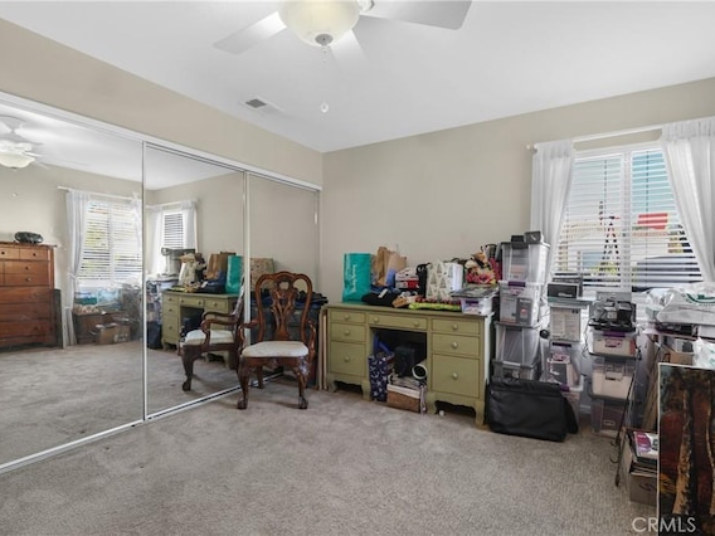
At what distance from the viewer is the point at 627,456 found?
1923mm

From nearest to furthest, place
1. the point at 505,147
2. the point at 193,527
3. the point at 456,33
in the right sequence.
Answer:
1. the point at 193,527
2. the point at 456,33
3. the point at 505,147

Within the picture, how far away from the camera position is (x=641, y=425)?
244cm

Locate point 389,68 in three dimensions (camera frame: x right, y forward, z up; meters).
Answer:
(0.23, 2.49, 1.40)

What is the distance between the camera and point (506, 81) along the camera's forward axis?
2646 mm

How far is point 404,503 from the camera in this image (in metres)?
1.79

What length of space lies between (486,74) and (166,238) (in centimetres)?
277

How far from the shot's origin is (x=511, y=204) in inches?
127

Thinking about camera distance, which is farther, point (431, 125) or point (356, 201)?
point (356, 201)

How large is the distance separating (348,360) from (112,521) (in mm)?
2021

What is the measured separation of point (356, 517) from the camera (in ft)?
5.56

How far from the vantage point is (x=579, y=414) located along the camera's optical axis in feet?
9.24

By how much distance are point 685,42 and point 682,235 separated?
1315 millimetres

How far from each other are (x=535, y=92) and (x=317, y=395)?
10.5 feet

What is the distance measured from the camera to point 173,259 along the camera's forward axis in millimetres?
2954

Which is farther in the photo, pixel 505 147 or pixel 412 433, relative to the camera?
pixel 505 147

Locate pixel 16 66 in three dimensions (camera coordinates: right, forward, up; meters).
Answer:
(-1.99, 2.08, 1.18)

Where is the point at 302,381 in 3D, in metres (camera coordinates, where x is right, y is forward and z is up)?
(-0.47, 3.04, -0.98)

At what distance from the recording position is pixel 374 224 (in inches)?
158

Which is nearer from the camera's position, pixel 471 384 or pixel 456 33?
pixel 456 33

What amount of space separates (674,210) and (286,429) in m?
3.35

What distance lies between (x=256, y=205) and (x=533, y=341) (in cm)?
286

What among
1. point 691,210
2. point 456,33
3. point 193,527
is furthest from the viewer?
point 691,210
